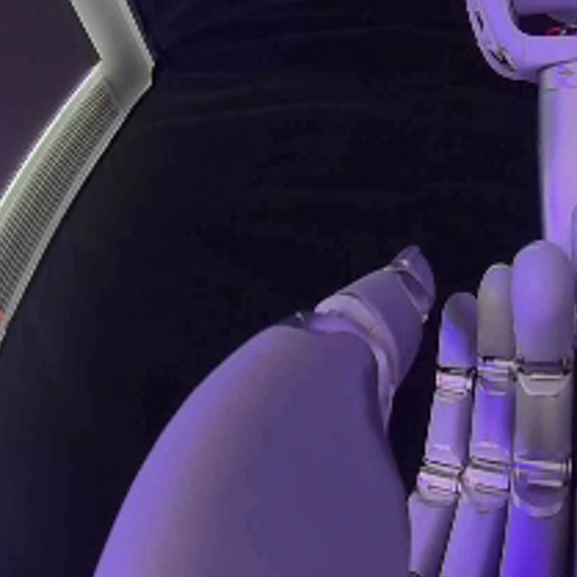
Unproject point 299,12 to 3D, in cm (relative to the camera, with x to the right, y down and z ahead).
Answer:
(1.0, -79.3, 126.2)

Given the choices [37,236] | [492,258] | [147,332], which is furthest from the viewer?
[37,236]

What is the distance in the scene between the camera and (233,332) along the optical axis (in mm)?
855

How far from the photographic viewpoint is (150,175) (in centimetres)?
125.5

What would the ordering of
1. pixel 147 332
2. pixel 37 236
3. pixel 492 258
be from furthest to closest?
pixel 37 236
pixel 147 332
pixel 492 258

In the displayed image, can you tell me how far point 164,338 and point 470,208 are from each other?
756 mm

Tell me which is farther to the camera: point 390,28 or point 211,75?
point 211,75

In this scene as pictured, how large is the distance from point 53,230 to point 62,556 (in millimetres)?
911

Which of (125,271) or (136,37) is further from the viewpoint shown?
(136,37)

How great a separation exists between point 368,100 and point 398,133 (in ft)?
0.483

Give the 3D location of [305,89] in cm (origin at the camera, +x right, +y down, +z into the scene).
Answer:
(3.7, -49.1, 113.5)

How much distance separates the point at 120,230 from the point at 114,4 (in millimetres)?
804

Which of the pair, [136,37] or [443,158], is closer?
[443,158]

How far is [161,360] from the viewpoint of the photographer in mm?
899

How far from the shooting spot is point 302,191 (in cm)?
96.3

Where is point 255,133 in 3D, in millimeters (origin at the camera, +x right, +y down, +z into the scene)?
(-106, -374, 1137)

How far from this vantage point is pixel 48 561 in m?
0.758

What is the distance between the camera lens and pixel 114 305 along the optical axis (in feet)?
3.413

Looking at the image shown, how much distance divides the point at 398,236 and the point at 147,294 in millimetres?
660

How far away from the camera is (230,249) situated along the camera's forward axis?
0.971 m

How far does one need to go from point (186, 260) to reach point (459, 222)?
684 millimetres

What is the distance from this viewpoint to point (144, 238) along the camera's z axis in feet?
3.665

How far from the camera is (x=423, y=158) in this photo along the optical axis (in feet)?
2.832
